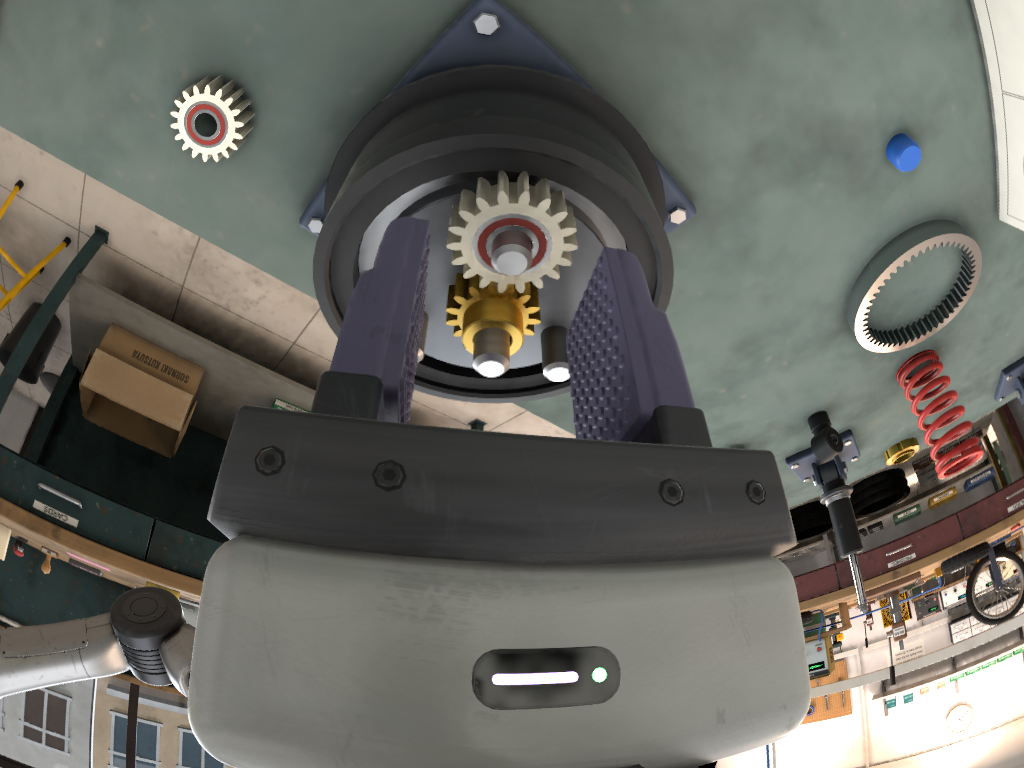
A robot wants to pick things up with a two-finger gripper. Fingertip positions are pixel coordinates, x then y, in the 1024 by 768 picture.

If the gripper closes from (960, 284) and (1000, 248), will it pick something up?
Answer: No

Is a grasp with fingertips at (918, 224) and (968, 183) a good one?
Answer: No

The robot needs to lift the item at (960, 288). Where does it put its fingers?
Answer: [[949, 257], [980, 229]]

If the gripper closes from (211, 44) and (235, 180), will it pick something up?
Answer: Yes

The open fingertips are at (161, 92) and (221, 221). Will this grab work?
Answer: No

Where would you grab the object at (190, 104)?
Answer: [[178, 70], [253, 161]]

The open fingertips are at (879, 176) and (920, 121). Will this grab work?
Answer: Yes

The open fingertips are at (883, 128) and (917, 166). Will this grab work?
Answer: Yes

